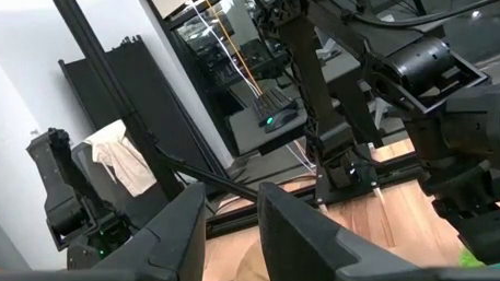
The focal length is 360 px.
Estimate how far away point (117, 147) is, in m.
2.028
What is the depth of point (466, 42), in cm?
295.4
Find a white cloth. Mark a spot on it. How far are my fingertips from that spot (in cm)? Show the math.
Where the fingertips would meet: at (237, 196), depth ≈ 10.9 cm
White cloth: at (114, 152), depth ≈ 202.6 cm
Ahead = object depth − fingertip depth = 202.6 − 10.9 = 191.7 cm
Right of the fingertips ≈ -51.3 cm
Down from the fingertips ≈ 7.7 cm
Straight-line distance = √(ahead² + right² + down²) = √(191.7² + (-51.3)² + 7.7²) = 198.6 cm
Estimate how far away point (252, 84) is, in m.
3.507
